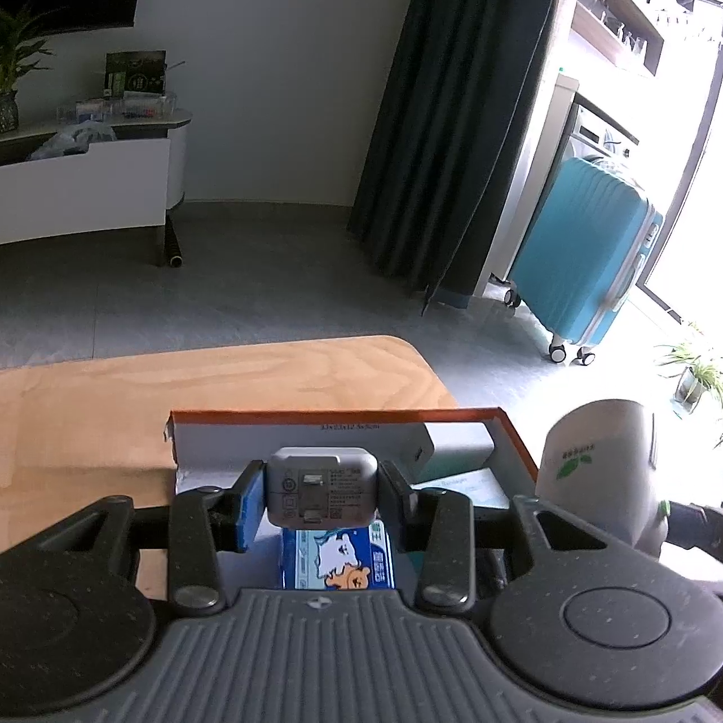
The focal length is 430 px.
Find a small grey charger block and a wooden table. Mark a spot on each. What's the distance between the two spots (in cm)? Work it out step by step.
Small grey charger block: pixel (321, 485), depth ≈ 12.3 cm
Wooden table: pixel (42, 430), depth ≈ 24.3 cm
Gap in the image plane ≈ 19.2 cm
Depth gap = 24.3 − 12.3 = 12.0 cm
Straight-line distance = √(gap in the image plane² + depth gap²) = √(19.2² + 12.0²) = 22.6 cm
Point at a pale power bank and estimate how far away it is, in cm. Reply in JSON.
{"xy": [454, 449], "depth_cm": 24.9}
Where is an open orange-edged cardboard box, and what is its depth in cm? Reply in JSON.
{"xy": [336, 417], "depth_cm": 24.7}
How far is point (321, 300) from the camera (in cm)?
111.1
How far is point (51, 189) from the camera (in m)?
0.739
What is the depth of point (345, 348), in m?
0.369
